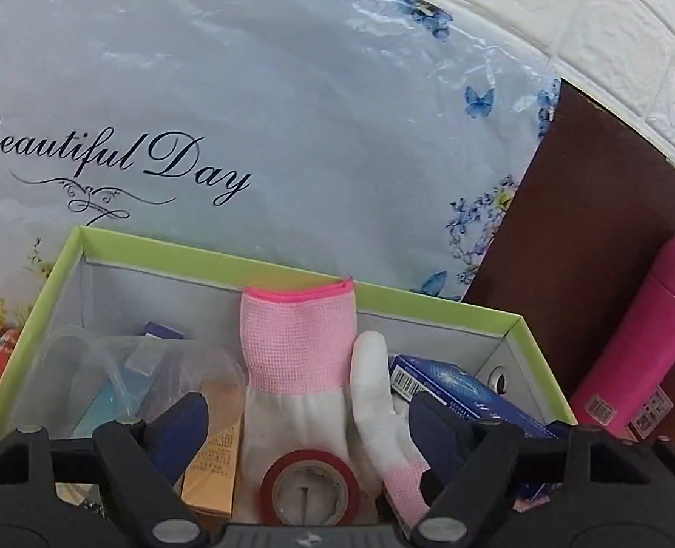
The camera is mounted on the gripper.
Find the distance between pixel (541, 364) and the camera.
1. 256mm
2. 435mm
1
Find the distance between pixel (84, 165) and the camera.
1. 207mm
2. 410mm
1
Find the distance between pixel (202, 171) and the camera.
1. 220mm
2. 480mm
1
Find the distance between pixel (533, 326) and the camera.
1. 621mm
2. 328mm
2
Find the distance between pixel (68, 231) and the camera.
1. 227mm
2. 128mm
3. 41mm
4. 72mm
1
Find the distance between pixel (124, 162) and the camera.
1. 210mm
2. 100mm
1
